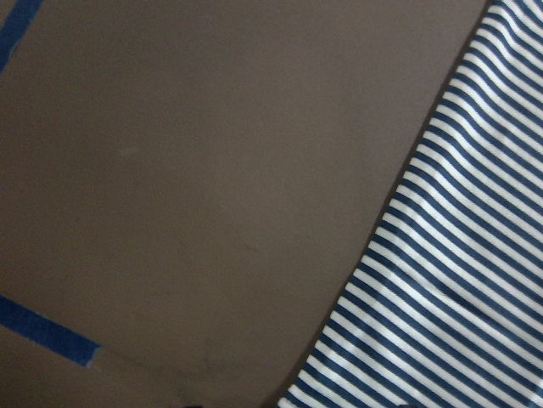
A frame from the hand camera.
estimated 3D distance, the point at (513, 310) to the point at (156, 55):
0.18 m
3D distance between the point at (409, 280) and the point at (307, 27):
0.11 m
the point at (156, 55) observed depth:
0.17 m
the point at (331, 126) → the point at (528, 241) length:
0.09 m
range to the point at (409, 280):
0.16 m
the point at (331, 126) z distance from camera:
0.16 m
